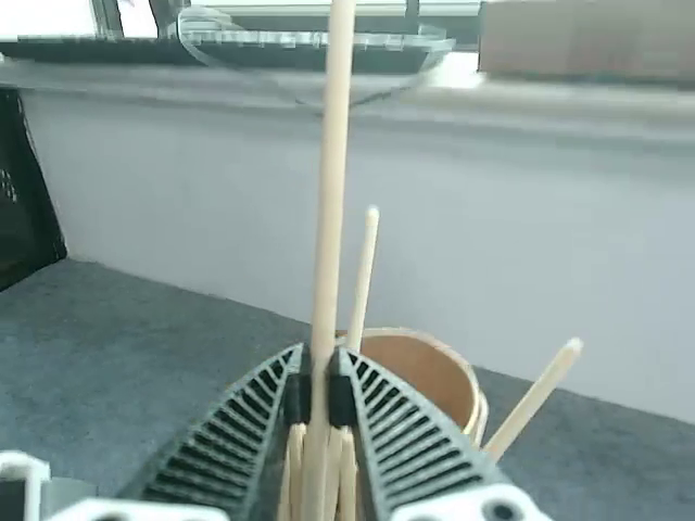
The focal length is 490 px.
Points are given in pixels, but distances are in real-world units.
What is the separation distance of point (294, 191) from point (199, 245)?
0.593 feet

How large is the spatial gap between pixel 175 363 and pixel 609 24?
481mm

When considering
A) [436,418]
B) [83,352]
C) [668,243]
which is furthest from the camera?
[83,352]

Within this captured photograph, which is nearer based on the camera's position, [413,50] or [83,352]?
[413,50]

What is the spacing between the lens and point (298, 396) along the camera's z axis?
115 mm

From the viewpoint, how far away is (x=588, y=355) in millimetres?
445

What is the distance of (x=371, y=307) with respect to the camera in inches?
21.17

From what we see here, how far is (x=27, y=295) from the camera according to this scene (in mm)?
641

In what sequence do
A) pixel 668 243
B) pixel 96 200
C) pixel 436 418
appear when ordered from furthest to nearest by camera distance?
pixel 96 200 → pixel 668 243 → pixel 436 418

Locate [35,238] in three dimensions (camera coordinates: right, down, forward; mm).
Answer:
(-463, -33, 701)

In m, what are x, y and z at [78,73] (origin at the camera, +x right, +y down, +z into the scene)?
(-0.316, -0.212, 0.552)

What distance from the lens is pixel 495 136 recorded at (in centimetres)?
39.8

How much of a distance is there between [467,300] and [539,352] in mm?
82

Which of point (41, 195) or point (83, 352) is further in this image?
point (41, 195)

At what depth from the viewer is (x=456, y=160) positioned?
1.385ft

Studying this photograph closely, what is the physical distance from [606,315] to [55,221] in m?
0.736

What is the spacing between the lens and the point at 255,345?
1.777 feet

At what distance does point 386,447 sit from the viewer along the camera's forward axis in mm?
91

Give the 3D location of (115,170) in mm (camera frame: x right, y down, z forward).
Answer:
(-316, -117, 636)

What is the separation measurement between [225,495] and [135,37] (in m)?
0.519

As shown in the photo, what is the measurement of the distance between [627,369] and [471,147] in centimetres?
23.9

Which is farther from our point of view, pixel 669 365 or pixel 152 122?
pixel 152 122

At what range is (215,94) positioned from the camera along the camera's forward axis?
477 mm
